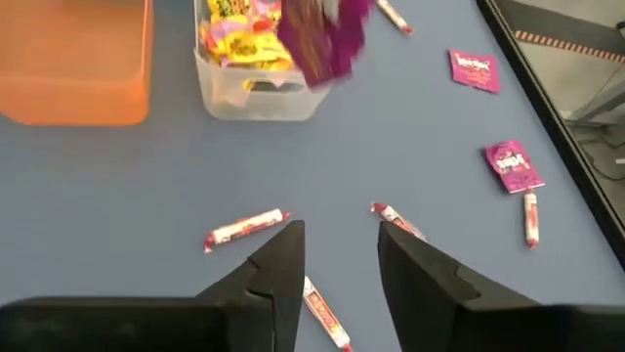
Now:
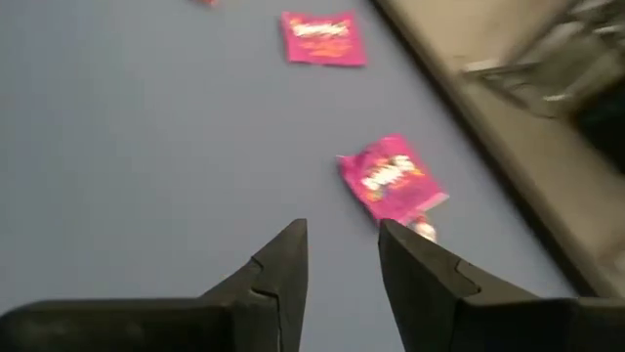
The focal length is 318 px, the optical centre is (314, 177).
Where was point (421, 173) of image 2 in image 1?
[528, 166]
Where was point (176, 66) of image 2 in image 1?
[393, 70]
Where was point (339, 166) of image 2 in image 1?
[483, 151]
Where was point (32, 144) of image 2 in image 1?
[333, 99]
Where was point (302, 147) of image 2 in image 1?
[461, 134]
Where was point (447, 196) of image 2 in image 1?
[543, 183]
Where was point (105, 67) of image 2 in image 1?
[359, 64]
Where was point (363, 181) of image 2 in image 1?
[497, 162]
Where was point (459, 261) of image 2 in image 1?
on the gripper
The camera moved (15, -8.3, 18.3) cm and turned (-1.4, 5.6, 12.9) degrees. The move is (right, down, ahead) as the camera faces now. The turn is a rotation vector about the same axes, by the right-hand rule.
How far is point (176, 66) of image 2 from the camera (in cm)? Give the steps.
Same point in image 1: (393, 70)
Lens distortion: small
With the camera's turn undone = (393, 70) rotated by (1.4, -5.6, -12.9) degrees = (335, 52)
Disparity in x = 335 - 176 = 159 px
Pixels from centre = 335 - 314 = 21 px
Depth = (focal length * move right - pixels from centre * move ahead) / disparity = (318 * 15 - 21 * 18.3) / 159 = (4770 - 384.3) / 159 = 4385.7 / 159 = 27.6 cm
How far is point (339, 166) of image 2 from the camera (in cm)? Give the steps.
Same point in image 1: (483, 151)
Lens distortion: small
With the camera's turn undone = (483, 151) rotated by (1.4, -5.6, -12.9) degrees = (435, 112)
Disparity in x = 435 - 339 = 96 px
Pixels from centre = 435 - 314 = 121 px
Depth = (focal length * move right - pixels from centre * move ahead) / disparity = (318 * 15 - 121 * 18.3) / 96 = (4770 - 2214.3) / 96 = 2555.7 / 96 = 26.6 cm
